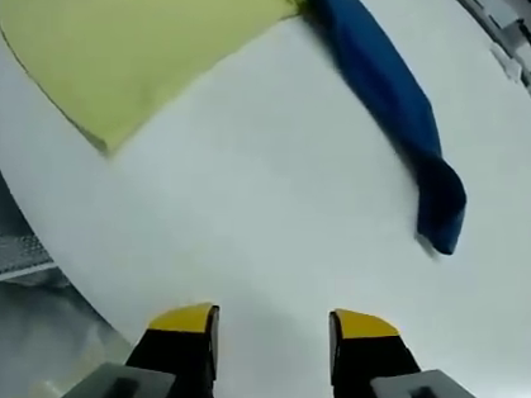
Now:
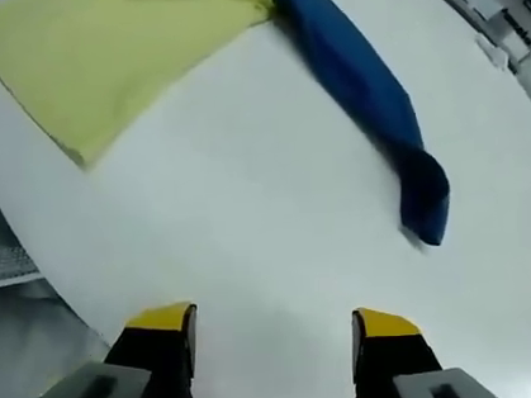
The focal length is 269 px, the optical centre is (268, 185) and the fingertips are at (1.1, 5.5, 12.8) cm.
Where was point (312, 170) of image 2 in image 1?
[338, 173]
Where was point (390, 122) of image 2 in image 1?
[413, 128]
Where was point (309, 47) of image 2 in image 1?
[338, 46]
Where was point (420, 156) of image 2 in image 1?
[438, 165]
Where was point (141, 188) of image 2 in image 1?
[167, 180]
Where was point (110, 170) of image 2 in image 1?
[133, 159]
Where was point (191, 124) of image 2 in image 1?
[220, 118]
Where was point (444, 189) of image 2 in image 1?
[461, 200]
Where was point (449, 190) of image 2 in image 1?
[466, 201]
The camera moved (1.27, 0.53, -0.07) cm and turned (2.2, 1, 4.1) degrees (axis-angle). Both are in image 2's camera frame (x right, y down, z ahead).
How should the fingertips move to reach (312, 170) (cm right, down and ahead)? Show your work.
Same point in image 1: (338, 173)
Lens distortion: too large to triangulate
Depth by eye ≈ 17.7 cm
Right of the camera = (x - centre x) · depth / focal length = (312 - 268) · 17.7 / 269 = 2.9 cm
Down from the camera = (y - centre y) · depth / focal length = (170 - 185) · 17.7 / 269 = -1.0 cm
From the fingertips = (right, down, depth) - fingertips = (2.9, -1.0, 17.7) - (1.1, 5.5, 12.8) = (1.8, -6.5, 4.9) cm
If I closed now, would that point be between the fingertips? no
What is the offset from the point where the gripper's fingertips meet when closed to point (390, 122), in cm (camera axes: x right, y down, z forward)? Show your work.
Same point in image 1: (413, 128)
Lens distortion: too large to triangulate
Depth by eye ≈ 21.0 cm
Right of the camera ≈ 10.5 cm
Down from the camera ≈ -5.5 cm
From the fingertips = (right, down, depth) - fingertips = (10.5, -5.5, 21.0) - (1.1, 5.5, 12.8) = (9.4, -11.0, 8.2) cm
If I closed now, would that point be between the fingertips? no
